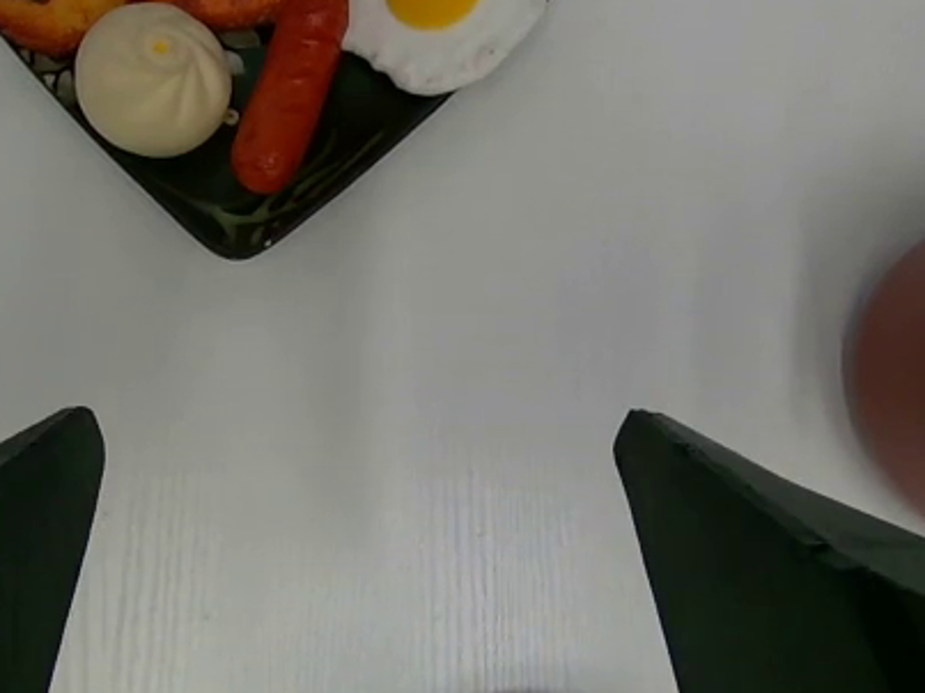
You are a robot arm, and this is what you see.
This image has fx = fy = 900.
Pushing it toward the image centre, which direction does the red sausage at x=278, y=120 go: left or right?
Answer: Right
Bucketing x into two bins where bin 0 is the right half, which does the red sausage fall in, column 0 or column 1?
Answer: Column 1
